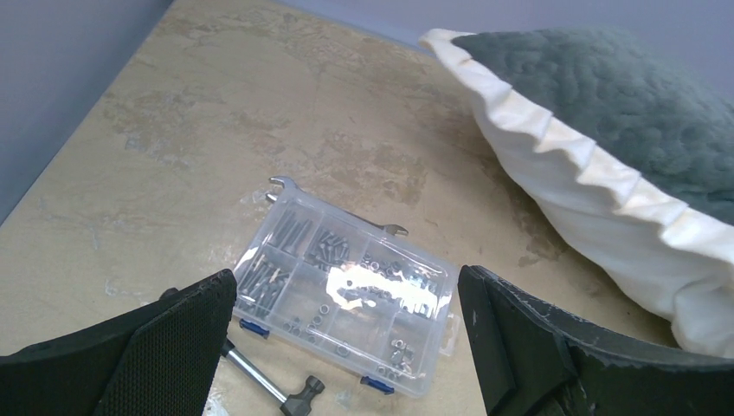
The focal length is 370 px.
Q: In the photo, do the fingertips sit to the right or to the left of the wrench located at (286,185)?
a. left
b. right
A: b.
Q: Which side is the pillowcase located at (624,95) on compared to the wrench located at (286,185) in the image, right or left?
a. left
b. right
A: b.
Q: Judging by the image, which way, down or up, should the pillowcase located at (624,95) go to reach the wrench located at (286,185)?
a. down
b. up
A: a.
